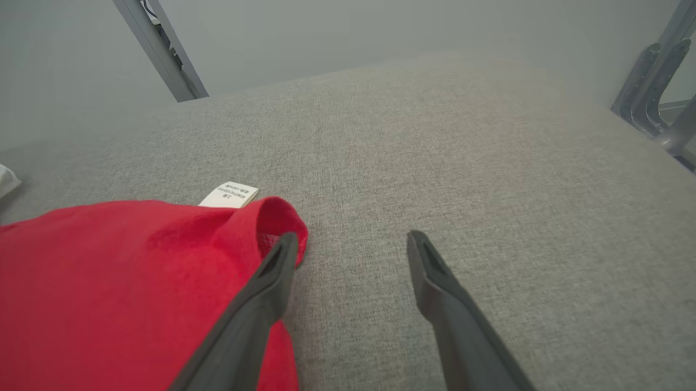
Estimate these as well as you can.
Input: Is the camera more than 0.07 meters away from the spot at pixel x=570, y=303? True or false?
Output: True
Input: Estimate the distance that separates the spot at pixel x=570, y=303 and the garment at x=107, y=282. Use m.
Output: 0.217 meters
Input: Report the depth value at the garment at x=107, y=282. Use m.
Output: 0.129 meters
Input: From the camera, how far is the spot at pixel x=341, y=277 (m)?
Output: 0.127 meters
Input: Would you say the spot at pixel x=344, y=147 or the spot at pixel x=551, y=214 is farther from the camera?
Output: The spot at pixel x=344, y=147
Input: how far the spot at pixel x=341, y=277 from the spot at pixel x=551, y=214
Use m.
Output: 0.116 meters
Input: Estimate depth: the spot at pixel x=408, y=276. Use m.
Output: 0.125 meters
Input: If you stretched a string from the spot at pixel x=265, y=294 straight to the spot at pixel x=531, y=195, how long would it be (m)?
Output: 0.151 meters
